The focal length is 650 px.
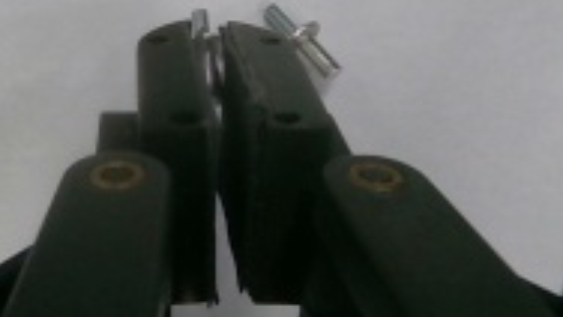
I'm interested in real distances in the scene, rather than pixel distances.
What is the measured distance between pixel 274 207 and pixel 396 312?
2.8 cm

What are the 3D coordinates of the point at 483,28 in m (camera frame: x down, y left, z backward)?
(-0.028, -0.042, -0.145)

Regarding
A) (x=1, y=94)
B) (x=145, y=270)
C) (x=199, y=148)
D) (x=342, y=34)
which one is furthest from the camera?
(x=342, y=34)

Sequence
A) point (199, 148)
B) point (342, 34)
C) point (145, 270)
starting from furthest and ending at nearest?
1. point (342, 34)
2. point (199, 148)
3. point (145, 270)

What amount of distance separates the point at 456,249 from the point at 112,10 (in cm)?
7.8

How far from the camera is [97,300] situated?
0.06 metres

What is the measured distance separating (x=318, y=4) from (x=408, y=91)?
0.03m

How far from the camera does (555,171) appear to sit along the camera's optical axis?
0.15 meters

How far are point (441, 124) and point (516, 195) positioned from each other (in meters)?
0.02

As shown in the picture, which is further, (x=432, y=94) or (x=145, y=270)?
(x=432, y=94)

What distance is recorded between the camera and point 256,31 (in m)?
0.11

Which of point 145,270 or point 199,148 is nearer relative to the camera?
point 145,270

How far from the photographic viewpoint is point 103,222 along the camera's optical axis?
6.9 centimetres

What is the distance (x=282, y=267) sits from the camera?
0.09 m

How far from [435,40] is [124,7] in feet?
0.21

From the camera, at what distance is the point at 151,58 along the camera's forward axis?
0.10m

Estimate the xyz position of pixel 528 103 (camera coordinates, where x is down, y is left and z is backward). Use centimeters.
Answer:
(-1.2, -5.1, -14.7)

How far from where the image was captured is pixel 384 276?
0.07m

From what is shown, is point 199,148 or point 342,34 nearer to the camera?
point 199,148

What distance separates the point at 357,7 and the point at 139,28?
0.148 ft

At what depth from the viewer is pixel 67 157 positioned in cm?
11.4

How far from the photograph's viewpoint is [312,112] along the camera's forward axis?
89 mm

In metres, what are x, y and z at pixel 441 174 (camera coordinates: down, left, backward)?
(0.003, -0.031, -0.139)
